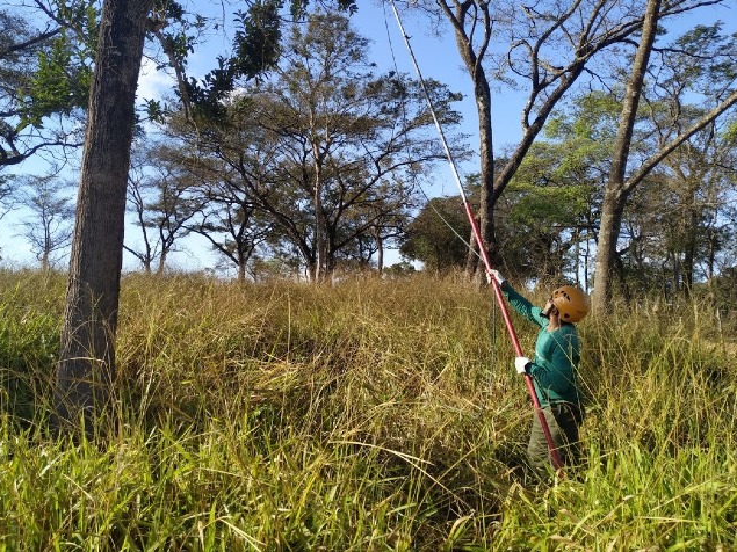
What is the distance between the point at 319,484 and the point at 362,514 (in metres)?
0.23

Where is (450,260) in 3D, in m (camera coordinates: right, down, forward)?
(3.75, -0.71, 22.98)

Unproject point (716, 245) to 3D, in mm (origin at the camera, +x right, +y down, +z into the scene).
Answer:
(13503, -1194, 19908)

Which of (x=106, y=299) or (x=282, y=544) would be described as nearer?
(x=282, y=544)

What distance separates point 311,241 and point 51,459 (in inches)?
966

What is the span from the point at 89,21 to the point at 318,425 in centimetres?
340

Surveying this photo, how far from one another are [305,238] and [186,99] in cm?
2219

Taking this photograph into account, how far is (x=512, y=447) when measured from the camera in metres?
3.10

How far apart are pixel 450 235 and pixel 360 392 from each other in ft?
69.8

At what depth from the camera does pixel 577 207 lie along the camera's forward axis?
20787 millimetres

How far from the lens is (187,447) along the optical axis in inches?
96.3

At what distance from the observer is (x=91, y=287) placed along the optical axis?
9.85ft

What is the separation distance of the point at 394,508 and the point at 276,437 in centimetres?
94

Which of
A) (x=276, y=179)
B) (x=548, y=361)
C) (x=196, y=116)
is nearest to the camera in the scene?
(x=548, y=361)

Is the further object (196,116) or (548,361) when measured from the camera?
(196,116)

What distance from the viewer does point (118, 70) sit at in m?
3.04

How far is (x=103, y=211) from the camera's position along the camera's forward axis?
3.01m

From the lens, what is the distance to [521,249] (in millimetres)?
22573

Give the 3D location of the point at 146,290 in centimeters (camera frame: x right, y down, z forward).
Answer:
(-251, 16, 558)

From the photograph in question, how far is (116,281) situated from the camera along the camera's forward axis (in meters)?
3.15

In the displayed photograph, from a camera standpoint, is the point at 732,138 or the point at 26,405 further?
the point at 732,138

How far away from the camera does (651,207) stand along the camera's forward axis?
18.3m

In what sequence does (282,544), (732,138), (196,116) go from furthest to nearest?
(732,138)
(196,116)
(282,544)
